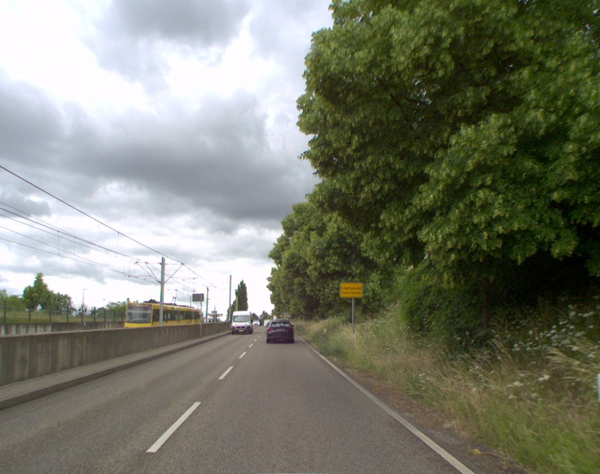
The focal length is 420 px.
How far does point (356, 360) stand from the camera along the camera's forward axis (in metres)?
13.2

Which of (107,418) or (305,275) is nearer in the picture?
(107,418)

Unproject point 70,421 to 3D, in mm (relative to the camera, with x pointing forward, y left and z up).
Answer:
(5763, 3478, -2721)

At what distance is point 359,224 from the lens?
10.9 meters

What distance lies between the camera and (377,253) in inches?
381

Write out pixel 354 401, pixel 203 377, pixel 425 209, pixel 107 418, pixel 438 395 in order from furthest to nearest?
1. pixel 203 377
2. pixel 425 209
3. pixel 354 401
4. pixel 438 395
5. pixel 107 418

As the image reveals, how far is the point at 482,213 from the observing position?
702 cm

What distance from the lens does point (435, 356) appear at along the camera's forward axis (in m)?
10.2

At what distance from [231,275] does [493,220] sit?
5011cm

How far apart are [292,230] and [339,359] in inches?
997

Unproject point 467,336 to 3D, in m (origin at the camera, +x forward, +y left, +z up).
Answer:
(9.51, -3.77, -2.25)

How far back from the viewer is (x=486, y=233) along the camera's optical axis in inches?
277

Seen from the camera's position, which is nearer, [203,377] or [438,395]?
[438,395]

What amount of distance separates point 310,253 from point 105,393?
15.6m

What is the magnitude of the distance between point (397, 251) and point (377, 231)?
5.83 ft

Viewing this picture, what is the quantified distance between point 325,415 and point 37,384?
6.56m

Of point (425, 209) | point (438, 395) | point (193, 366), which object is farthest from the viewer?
point (193, 366)

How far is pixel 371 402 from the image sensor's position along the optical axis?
7.35m

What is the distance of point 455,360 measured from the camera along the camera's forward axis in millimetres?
8637

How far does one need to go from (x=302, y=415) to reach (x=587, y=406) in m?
3.62

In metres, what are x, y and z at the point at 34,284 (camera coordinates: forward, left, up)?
(40.13, 26.61, -4.60)

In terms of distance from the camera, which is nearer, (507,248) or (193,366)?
(507,248)

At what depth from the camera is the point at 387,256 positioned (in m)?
9.31
